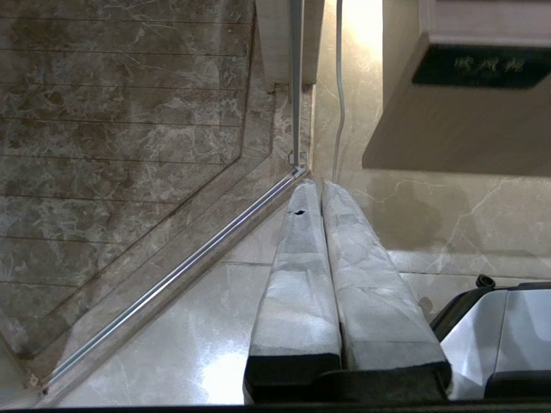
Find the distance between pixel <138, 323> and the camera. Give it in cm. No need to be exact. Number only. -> 66
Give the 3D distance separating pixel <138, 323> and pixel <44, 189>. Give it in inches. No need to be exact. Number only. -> 13
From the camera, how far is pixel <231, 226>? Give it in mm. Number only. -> 688
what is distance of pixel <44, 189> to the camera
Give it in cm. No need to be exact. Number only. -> 74
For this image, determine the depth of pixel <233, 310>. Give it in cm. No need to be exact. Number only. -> 68
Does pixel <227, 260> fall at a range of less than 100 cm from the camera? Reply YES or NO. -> YES
